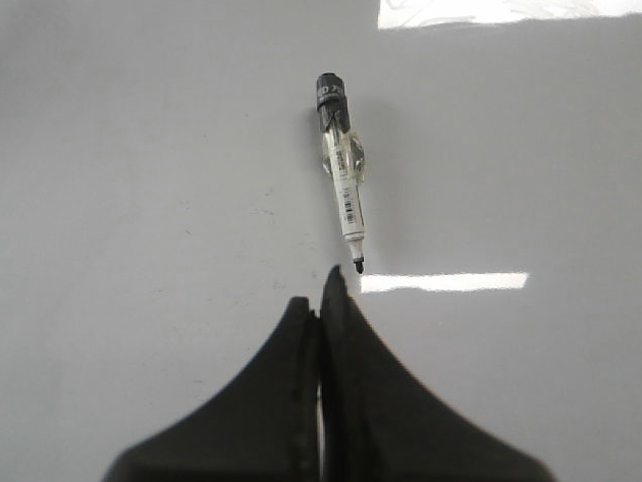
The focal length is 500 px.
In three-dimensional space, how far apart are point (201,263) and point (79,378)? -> 107 mm
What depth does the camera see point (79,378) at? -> 335 mm
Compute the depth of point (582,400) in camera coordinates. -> 328 mm
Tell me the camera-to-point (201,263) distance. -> 343 mm
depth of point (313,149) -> 352 mm
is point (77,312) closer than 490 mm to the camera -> Yes
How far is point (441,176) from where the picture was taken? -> 347 mm
